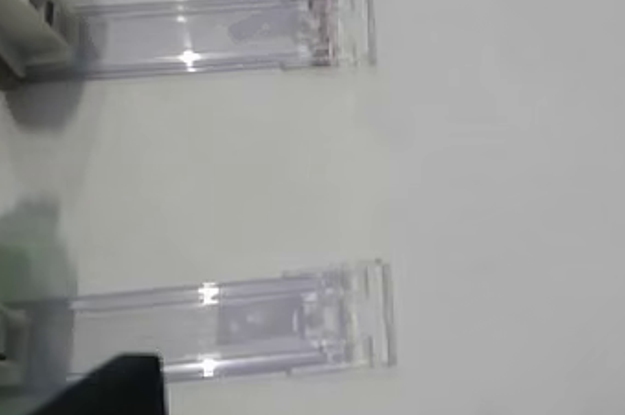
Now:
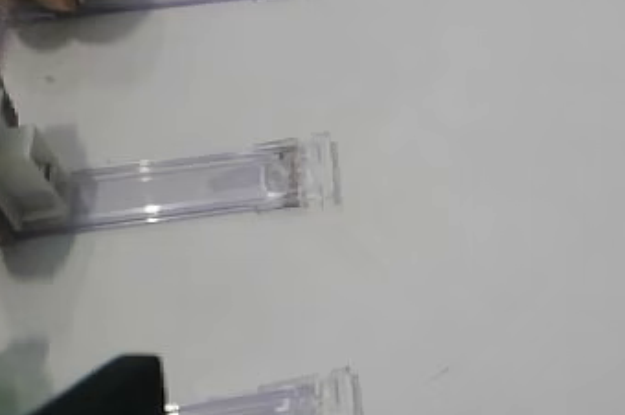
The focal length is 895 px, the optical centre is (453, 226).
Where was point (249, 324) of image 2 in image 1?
[273, 199]
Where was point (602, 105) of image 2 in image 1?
out of view
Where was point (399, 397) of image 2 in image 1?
[432, 293]
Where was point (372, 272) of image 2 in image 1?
[407, 149]
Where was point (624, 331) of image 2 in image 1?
out of view
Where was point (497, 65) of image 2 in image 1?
out of view
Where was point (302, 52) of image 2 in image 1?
out of view
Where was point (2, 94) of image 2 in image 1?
out of view
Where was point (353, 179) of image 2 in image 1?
[391, 34]
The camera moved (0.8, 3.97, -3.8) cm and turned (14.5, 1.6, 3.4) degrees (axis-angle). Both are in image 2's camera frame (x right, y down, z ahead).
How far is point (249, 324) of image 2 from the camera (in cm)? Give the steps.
Match in image 1: (273, 199)
Lens distortion: small
Corrected for the turn = (273, 199) rotated by (-14.5, -1.6, -3.4) degrees = (247, 441)
Disparity in y = 441 - 324 = 117 px
Pixels from centre = 441 - 226 = 215 px
Depth = (focal length × move down - pixels from centre × move ahead) / disparity = (895 × 3.97 - 215 × (-3.8)) / 117 = (3553.15 - (-817)) / 117 = 4370.15 / 117 = 37.4 cm
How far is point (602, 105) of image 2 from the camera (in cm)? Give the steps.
Match in image 1: out of view, so can't triangulate
Depth ≈ 43.6 cm
